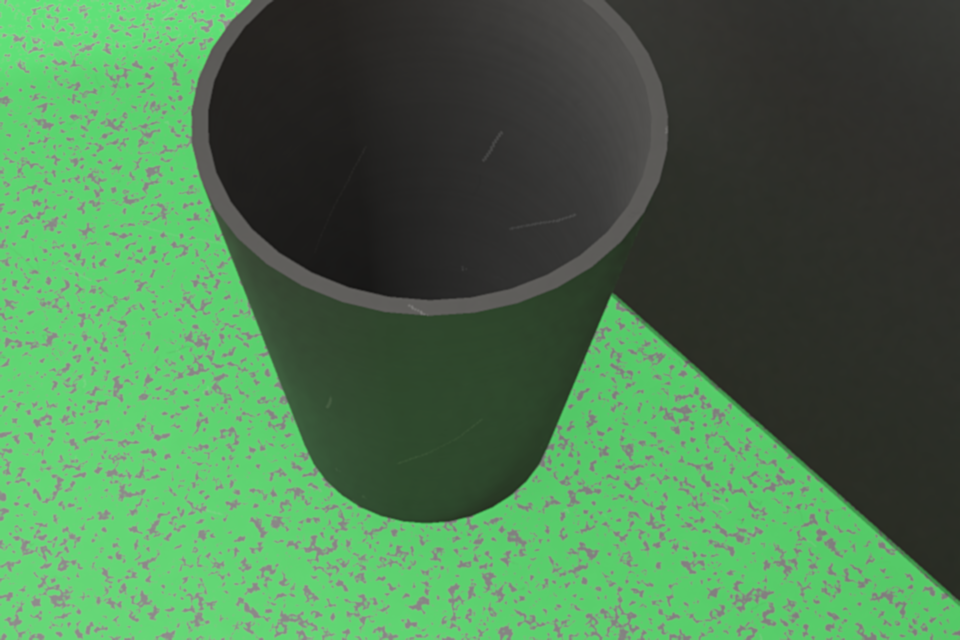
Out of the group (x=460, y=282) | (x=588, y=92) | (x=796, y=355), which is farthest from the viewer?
(x=796, y=355)

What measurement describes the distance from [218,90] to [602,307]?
8.3 cm

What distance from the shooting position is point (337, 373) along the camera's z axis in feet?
1.046

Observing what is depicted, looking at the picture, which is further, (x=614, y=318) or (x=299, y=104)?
(x=614, y=318)

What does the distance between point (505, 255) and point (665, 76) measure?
173 mm

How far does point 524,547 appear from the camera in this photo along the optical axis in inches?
15.15

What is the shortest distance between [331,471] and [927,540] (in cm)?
28.5

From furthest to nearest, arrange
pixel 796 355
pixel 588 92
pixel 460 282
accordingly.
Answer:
1. pixel 796 355
2. pixel 460 282
3. pixel 588 92

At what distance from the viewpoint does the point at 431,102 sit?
0.362 metres

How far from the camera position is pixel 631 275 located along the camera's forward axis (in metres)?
0.640

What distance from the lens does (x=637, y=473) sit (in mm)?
396

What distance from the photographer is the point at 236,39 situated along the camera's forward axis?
31.7 centimetres

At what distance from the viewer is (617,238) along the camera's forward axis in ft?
0.971

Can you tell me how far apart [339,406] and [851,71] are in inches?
8.22

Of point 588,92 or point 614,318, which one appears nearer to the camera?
point 588,92

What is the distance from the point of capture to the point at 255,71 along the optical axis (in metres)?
0.328

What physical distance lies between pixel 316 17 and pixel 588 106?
0.057 m

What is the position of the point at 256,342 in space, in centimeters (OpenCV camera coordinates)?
(-5.4, 0.5, 41.1)

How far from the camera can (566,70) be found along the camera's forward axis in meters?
0.340

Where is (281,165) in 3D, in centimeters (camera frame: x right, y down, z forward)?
(-4.1, -3.2, 35.2)

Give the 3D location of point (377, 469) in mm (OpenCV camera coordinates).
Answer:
(-22, 32, 359)

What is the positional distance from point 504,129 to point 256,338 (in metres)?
0.089
